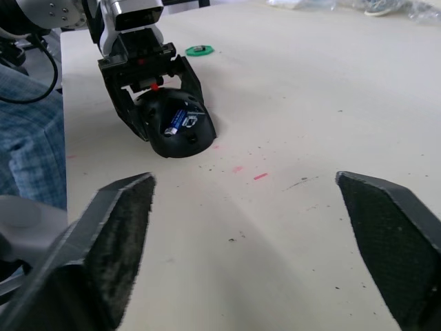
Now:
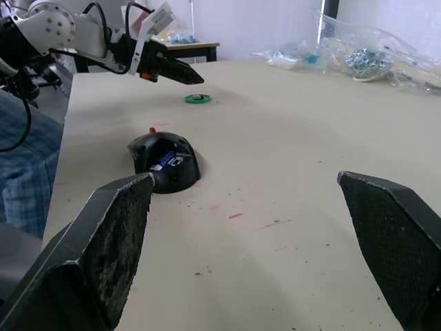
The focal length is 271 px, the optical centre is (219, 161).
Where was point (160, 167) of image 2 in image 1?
[175, 130]
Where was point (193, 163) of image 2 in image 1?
[208, 121]
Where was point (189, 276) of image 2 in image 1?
[221, 242]
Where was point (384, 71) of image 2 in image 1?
[401, 1]
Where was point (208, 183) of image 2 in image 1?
[226, 143]
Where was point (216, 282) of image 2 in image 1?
[252, 247]
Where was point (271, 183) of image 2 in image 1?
[292, 138]
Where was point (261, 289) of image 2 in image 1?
[299, 251]
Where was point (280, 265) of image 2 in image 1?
[314, 225]
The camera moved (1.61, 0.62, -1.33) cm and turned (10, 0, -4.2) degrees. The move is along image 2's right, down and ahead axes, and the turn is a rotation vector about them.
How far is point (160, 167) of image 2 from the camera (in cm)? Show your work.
In image 1: (175, 130)
Lens distortion: small
Corrected for the turn = (175, 130) rotated by (-10, 0, 4.2) degrees = (176, 174)
Shift in x = 176 - 160 = 16 px
Pixels from centre = 176 - 219 = -43 px
Depth = (focal length · move right - pixels from centre · move ahead) / shift = (271 · 1.61 - (-43) · (-1.33)) / 16 = (436.31 - 57.19) / 16 = 379.12 / 16 = 23.7 cm
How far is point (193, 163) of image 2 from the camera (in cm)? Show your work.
In image 1: (208, 121)
Lens distortion: small
Corrected for the turn = (208, 121) rotated by (-10, 0, 4.2) degrees = (209, 168)
Shift in x = 209 - 193 = 16 px
Pixels from centre = 209 - 219 = -10 px
Depth = (focal length · move right - pixels from centre · move ahead) / shift = (271 · 1.61 - (-10) · (-1.33)) / 16 = (436.31 - 13.3) / 16 = 423.01 / 16 = 26.4 cm
